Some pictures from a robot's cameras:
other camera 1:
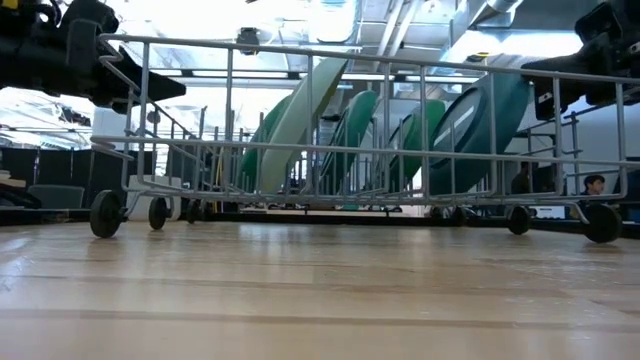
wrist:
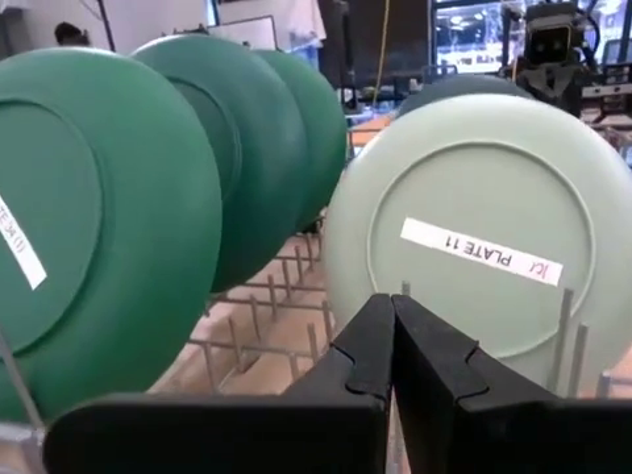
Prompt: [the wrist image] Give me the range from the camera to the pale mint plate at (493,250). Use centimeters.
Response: 21.0

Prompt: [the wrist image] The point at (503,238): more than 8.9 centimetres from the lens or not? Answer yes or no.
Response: Yes

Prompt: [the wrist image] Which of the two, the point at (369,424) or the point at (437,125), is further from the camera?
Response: point at (437,125)

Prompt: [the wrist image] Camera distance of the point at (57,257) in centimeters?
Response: 22.2

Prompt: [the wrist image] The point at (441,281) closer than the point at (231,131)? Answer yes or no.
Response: Yes

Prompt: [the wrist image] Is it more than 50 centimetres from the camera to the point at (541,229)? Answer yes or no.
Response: No

